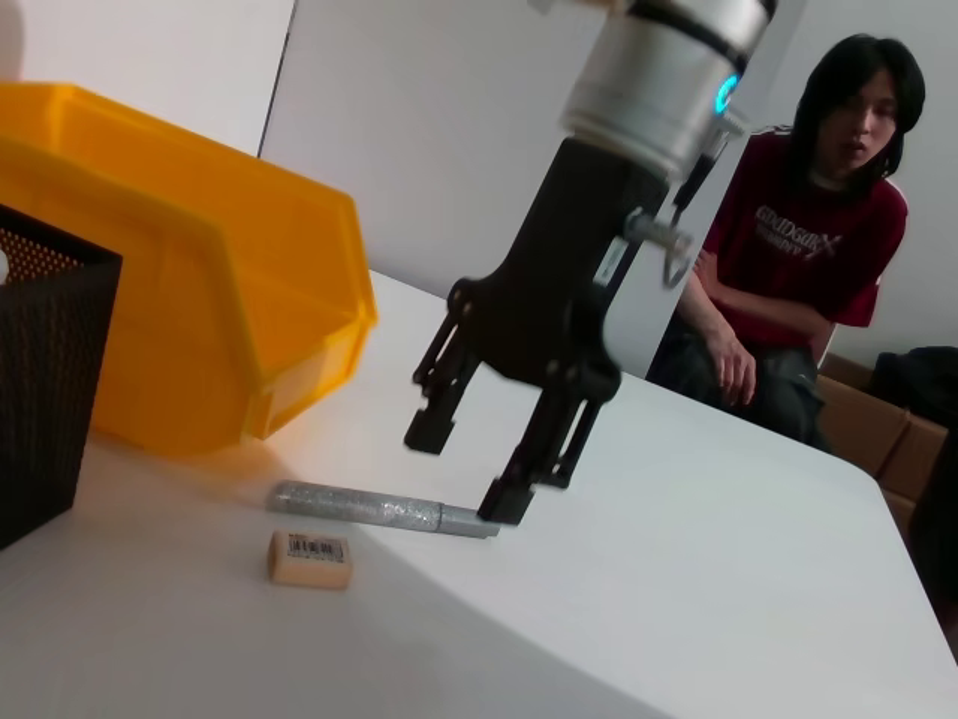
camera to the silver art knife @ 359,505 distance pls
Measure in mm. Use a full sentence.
Seen from the camera, the silver art knife @ 359,505 lies at a depth of 427 mm.
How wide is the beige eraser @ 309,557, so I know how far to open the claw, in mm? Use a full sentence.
The real width of the beige eraser @ 309,557 is roughly 22 mm.
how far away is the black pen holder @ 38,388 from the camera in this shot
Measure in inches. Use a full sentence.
In this image, the depth of the black pen holder @ 38,388 is roughly 12 in.
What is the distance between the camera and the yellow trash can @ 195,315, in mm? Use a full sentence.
From the viewpoint of this photo, the yellow trash can @ 195,315 is 390 mm away.
